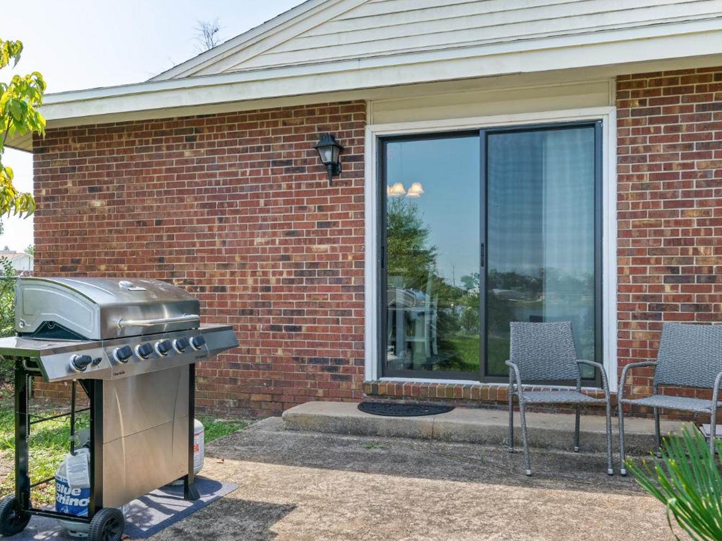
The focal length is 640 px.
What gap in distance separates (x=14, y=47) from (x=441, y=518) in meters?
3.69

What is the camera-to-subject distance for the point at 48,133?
6.60 m

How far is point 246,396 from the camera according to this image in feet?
19.4

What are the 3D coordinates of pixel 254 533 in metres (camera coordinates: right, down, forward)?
(-0.51, 1.25, 3.00)

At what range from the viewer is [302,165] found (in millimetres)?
5816

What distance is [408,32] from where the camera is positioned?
238 inches

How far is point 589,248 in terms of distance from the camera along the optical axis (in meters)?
5.11

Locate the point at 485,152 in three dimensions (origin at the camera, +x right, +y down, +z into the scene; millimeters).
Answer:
(1028, -975, 5360)

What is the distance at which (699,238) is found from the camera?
4751 mm

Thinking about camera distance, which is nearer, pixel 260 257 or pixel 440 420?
pixel 440 420

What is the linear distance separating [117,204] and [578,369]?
458 cm

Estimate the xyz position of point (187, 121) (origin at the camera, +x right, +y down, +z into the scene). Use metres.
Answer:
(-1.64, -1.41, 6.20)

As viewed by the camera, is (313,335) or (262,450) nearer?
(262,450)

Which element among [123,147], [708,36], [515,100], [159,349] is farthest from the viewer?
[123,147]

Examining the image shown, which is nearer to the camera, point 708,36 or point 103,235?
point 708,36

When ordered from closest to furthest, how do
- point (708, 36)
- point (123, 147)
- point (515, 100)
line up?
1. point (708, 36)
2. point (515, 100)
3. point (123, 147)

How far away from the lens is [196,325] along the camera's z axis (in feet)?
10.9

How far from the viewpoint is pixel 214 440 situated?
4.85 metres

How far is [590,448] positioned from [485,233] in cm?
189

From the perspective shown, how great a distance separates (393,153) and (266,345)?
2070 millimetres

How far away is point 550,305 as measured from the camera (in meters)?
5.20

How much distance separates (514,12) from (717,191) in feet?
7.56

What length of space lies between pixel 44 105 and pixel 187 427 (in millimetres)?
4177
